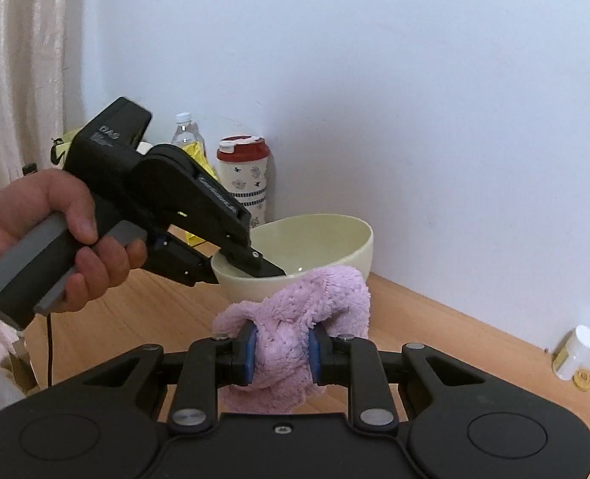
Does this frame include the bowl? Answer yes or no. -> yes
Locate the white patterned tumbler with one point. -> 243,183
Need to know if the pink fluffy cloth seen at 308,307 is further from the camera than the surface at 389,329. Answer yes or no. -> no
